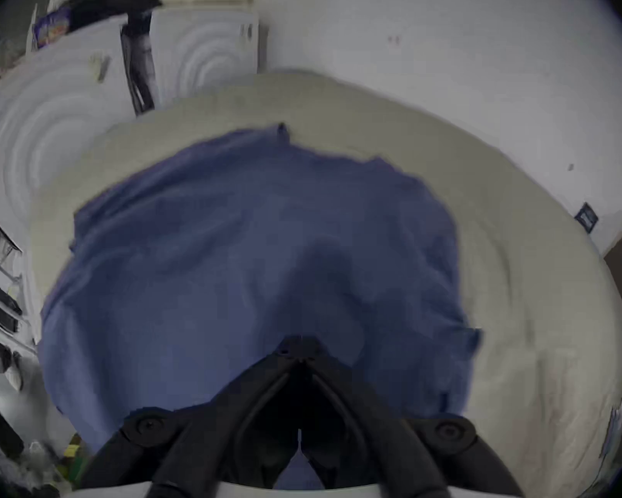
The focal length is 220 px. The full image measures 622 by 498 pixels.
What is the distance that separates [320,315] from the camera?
0.163 m

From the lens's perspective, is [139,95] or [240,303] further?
[139,95]

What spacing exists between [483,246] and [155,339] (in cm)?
37.3

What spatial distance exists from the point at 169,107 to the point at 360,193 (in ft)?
1.691

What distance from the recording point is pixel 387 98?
66.7cm

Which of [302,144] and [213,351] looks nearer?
[213,351]

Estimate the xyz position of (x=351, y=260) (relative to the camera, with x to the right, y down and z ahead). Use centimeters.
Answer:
(3.6, 1.0, 19.1)

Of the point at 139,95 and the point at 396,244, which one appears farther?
the point at 139,95

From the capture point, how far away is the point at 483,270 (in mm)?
206

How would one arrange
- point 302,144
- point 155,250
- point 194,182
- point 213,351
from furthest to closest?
point 302,144 > point 194,182 > point 155,250 > point 213,351

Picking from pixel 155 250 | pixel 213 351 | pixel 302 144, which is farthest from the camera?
pixel 302 144

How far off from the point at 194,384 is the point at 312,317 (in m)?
0.104

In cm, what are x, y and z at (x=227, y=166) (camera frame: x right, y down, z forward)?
(-10.1, -10.0, 24.0)

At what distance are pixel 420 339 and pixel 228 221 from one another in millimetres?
202

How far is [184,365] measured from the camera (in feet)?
0.430

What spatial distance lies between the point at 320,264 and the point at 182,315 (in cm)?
12.2

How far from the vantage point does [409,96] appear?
0.724m

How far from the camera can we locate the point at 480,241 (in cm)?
23.5

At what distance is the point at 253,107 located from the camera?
0.388m

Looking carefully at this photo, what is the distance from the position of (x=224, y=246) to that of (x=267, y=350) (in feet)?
0.326

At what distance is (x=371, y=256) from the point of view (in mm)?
196

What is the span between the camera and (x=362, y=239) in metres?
0.205

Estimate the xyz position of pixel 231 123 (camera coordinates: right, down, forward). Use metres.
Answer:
(-0.140, -0.223, 0.329)
